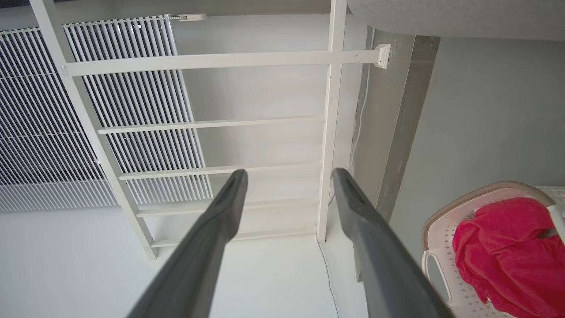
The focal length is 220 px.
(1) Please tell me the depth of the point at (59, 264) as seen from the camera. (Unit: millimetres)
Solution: Around 1033 mm
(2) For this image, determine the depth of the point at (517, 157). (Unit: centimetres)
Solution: Around 38.6 cm
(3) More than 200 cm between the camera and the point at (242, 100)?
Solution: Nope
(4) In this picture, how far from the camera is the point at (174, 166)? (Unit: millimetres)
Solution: Around 858 mm
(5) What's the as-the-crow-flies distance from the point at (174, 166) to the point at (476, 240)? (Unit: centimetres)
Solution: Around 92.1 cm
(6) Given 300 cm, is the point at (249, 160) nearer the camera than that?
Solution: Yep
